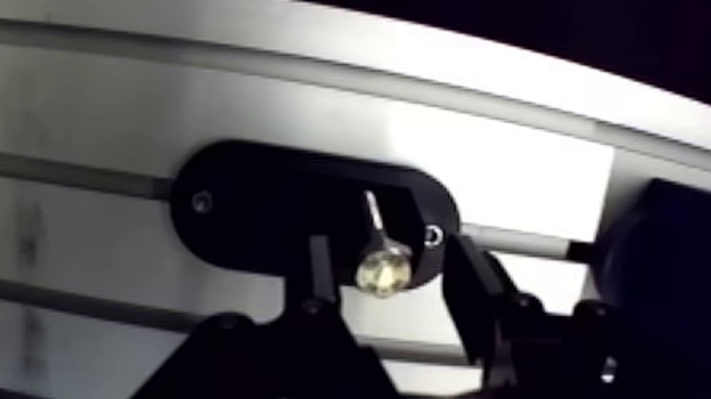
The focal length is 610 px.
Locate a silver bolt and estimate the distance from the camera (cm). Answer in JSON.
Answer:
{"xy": [380, 270], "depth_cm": 17.6}

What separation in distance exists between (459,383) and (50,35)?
213 millimetres

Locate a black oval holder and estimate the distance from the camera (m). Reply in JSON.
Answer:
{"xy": [247, 198], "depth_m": 0.207}

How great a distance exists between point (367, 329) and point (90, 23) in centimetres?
15.5

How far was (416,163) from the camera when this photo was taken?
0.738ft

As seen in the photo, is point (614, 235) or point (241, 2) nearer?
point (241, 2)

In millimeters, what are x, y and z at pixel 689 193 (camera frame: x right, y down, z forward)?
(133, -2, 217)

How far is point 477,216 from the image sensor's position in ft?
0.764

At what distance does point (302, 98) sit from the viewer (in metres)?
0.214

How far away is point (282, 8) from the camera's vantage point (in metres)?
0.207

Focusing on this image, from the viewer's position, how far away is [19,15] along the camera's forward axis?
191mm

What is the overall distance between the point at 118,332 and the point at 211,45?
11.4cm

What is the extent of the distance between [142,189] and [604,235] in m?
0.186

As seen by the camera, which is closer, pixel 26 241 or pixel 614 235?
pixel 26 241

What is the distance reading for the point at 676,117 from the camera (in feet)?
0.786

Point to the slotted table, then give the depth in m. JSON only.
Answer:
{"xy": [10, 102], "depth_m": 0.196}

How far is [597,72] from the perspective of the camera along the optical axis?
0.230 meters

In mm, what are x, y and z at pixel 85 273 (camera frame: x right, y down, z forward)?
(-101, 28, 212)

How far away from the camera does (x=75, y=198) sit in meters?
0.207

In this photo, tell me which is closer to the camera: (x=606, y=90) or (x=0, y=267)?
(x=0, y=267)
